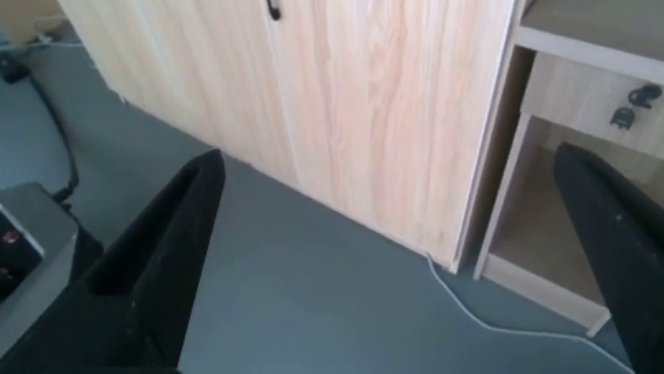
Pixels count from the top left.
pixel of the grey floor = [316, 296]
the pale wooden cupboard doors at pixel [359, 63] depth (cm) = 73.1
